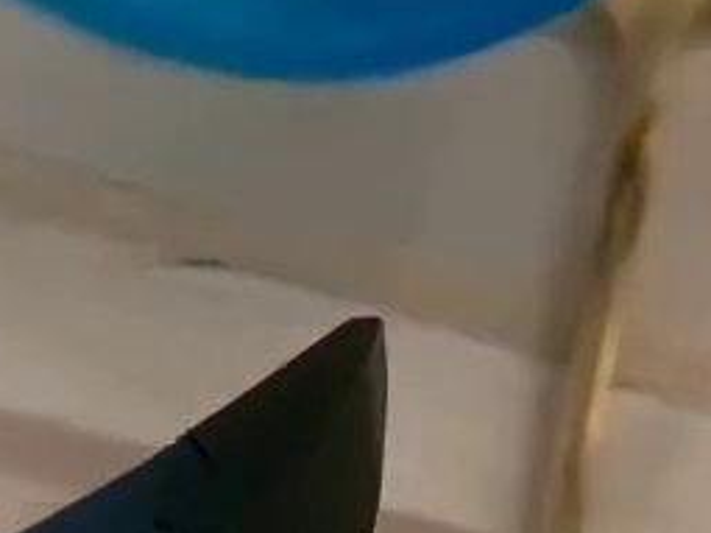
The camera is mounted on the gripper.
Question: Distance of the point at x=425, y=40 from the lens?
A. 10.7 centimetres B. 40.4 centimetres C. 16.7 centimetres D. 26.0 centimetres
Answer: A. 10.7 centimetres

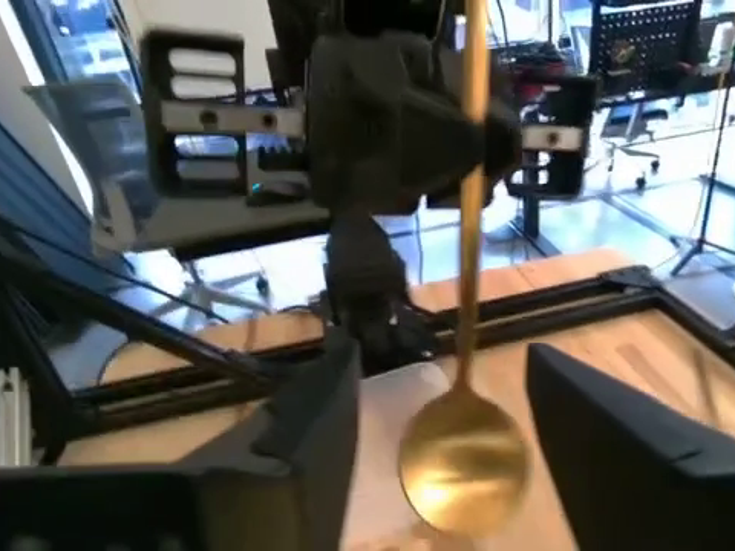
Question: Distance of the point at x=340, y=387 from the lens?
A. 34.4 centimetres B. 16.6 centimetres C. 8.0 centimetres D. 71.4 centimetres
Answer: C. 8.0 centimetres

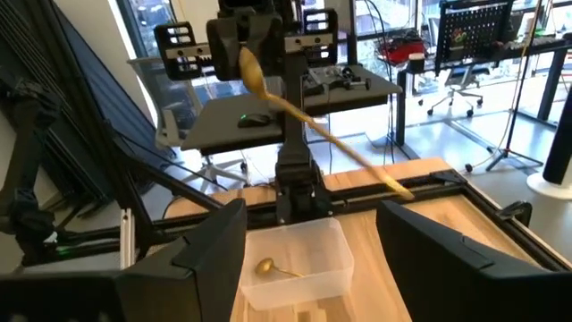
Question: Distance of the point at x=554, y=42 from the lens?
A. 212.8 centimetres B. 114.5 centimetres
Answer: A. 212.8 centimetres

